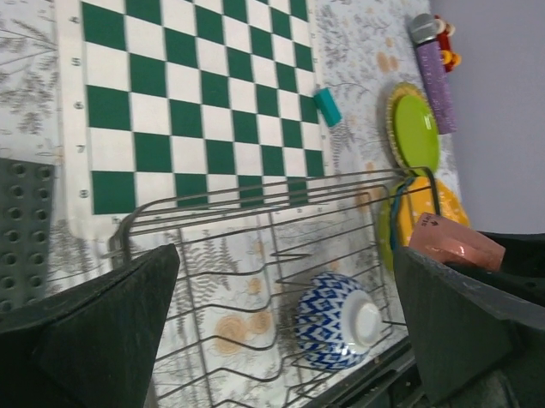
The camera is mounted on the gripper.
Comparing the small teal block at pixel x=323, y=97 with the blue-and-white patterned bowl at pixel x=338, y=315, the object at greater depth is the small teal block.
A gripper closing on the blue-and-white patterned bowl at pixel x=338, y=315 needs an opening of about 9.5 centimeters.
